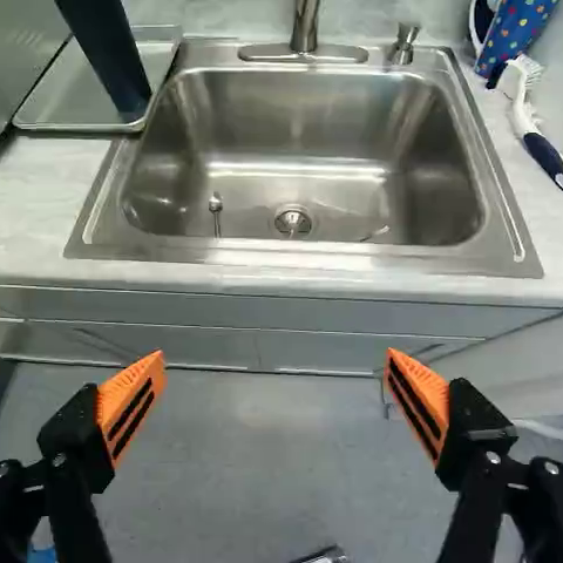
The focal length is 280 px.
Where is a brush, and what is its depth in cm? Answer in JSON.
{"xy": [545, 146], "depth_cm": 42.5}
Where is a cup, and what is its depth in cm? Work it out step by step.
Position in the image: (107, 56)
Edges: (90, 63), (134, 39)
Size in pixels = sqrt((134 - 90)**2 + (63 - 39)**2) = 50 px
Physical size ~ 7.9 cm
Depth = focal length * physical size / size in pixels = 280 * 7.9 / 50 = 44.2 cm
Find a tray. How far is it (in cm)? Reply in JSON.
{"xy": [63, 108], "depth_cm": 47.9}
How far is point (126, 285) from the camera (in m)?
0.372
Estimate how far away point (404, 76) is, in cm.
54.7
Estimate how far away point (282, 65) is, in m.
0.556
